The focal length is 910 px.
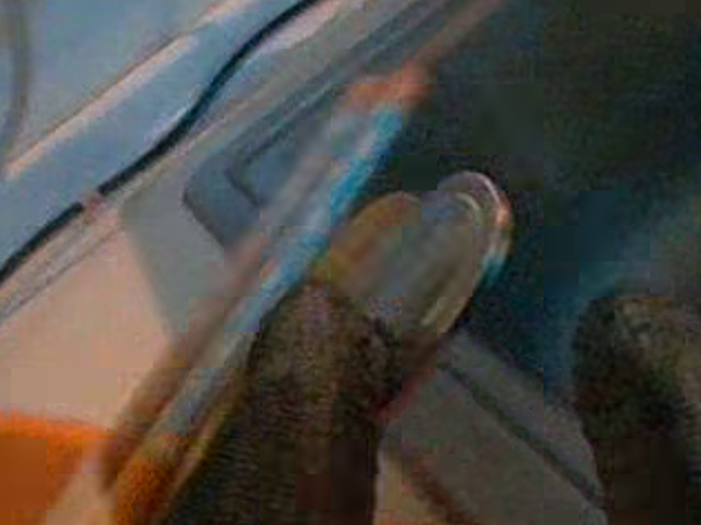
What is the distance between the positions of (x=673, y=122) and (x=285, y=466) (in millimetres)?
398

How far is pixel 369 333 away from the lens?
9.4 centimetres

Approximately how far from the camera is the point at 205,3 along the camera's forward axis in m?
0.436

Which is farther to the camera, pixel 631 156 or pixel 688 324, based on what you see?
pixel 631 156

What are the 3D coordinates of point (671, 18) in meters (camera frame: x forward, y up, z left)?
(0.413, 0.114, -0.150)

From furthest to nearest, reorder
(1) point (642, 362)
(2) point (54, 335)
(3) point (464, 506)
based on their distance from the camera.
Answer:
(2) point (54, 335), (3) point (464, 506), (1) point (642, 362)

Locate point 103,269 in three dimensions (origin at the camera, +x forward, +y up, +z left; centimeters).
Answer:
(37.8, -0.3, 10.1)

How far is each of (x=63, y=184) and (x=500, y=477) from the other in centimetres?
30.6

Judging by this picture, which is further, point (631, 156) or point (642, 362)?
point (631, 156)

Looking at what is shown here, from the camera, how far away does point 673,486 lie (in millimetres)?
70

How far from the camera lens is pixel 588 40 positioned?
1.320 ft

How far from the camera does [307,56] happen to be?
0.430 meters

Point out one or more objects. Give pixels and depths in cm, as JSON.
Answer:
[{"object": "spoon", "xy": [435, 231], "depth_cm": 11.2}]

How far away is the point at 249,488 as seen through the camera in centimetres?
6.7

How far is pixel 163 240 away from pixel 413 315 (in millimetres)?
277

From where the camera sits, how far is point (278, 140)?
376mm

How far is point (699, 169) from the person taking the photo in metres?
0.428
